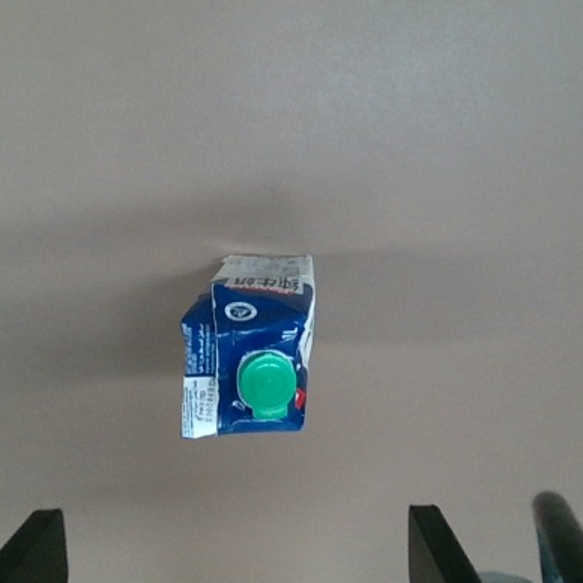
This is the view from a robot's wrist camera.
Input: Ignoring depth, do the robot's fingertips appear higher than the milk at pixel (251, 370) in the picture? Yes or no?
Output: no
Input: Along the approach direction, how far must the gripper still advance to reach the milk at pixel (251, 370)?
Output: 5.8 in
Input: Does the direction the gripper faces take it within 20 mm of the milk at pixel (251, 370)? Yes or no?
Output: yes
